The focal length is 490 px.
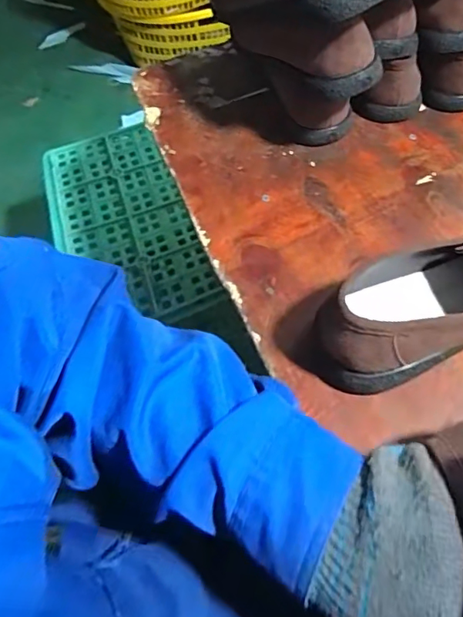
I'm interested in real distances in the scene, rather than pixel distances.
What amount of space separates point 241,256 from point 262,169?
109 mm

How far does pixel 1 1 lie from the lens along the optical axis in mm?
1951

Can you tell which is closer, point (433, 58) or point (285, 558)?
point (285, 558)

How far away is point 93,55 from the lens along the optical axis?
5.477ft

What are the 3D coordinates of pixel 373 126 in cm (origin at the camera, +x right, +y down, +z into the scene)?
(16.1, -20.7, 51.3)

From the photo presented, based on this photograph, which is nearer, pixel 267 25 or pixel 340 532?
pixel 340 532

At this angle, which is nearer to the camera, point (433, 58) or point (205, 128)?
point (433, 58)

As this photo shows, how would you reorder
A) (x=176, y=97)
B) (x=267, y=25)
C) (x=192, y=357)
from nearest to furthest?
(x=192, y=357)
(x=267, y=25)
(x=176, y=97)

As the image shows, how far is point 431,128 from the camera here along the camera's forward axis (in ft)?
1.65

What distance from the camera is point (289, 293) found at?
439 millimetres

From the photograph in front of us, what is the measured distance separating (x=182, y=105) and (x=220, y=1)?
13.8 cm

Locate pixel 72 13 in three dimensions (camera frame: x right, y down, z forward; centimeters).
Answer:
(-61.5, -113.5, 178.9)

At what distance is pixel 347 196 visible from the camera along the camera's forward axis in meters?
0.48

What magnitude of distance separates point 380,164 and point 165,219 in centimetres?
47.8

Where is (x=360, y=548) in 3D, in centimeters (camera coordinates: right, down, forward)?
(7.0, 11.3, 28.6)

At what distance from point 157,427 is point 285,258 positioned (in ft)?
0.60

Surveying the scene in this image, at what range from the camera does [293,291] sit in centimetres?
43.9

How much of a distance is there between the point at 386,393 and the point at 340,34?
11.62 inches

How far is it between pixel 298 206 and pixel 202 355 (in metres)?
0.20

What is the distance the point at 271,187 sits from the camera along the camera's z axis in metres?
0.49

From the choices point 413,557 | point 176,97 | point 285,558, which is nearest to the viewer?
point 413,557

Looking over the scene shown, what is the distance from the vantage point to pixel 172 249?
852 millimetres

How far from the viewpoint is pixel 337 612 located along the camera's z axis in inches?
11.60
